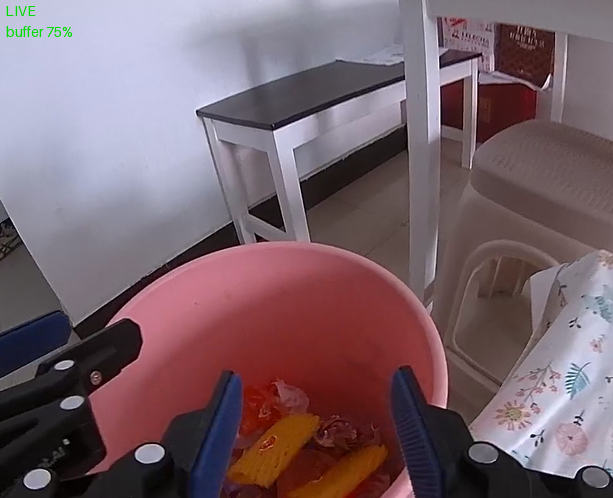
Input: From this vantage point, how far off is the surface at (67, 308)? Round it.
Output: ~85 cm
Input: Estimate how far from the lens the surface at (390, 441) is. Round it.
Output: ~28 cm
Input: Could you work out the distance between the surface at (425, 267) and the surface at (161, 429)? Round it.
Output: ~58 cm
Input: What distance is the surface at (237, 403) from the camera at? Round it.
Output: ~11 cm
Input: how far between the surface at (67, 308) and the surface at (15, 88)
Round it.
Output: ~54 cm
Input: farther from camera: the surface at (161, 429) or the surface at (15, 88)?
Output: the surface at (15, 88)
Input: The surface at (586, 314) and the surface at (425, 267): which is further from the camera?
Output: the surface at (425, 267)
